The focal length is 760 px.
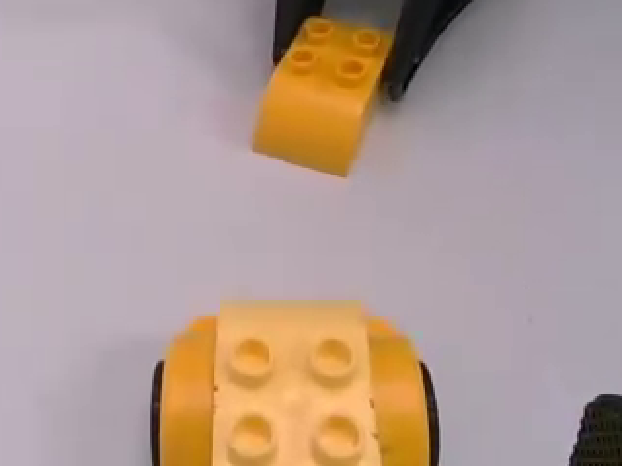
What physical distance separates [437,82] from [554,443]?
13.0cm

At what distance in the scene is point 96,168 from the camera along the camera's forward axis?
24.1cm

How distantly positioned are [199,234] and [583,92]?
143mm

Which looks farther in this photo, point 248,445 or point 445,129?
point 445,129

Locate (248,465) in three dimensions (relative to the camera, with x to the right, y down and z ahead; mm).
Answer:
(-12, 43, 147)

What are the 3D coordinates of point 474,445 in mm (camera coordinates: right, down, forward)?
(38, 50, 192)

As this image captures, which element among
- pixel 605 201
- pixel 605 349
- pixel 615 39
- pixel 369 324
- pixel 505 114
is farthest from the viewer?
pixel 615 39

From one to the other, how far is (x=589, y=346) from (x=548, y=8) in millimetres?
148

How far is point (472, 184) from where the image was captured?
24.4 centimetres

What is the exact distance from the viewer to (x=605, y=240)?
23.2cm

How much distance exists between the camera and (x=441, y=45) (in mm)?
285

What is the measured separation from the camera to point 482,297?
0.218m

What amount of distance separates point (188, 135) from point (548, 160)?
0.116 meters

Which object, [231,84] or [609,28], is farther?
[609,28]

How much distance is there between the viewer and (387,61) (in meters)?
0.247

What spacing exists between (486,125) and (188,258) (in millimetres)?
110

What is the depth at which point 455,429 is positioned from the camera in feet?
0.638

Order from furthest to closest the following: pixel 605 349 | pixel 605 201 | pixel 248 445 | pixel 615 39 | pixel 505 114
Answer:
pixel 615 39 > pixel 505 114 > pixel 605 201 > pixel 605 349 > pixel 248 445

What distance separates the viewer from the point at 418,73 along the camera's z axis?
275mm

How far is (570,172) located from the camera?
24.8 centimetres

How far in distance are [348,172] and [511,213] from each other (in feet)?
0.164

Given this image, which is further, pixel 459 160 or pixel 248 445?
pixel 459 160

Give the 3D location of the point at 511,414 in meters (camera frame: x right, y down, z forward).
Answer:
(0.048, 0.044, 0.198)
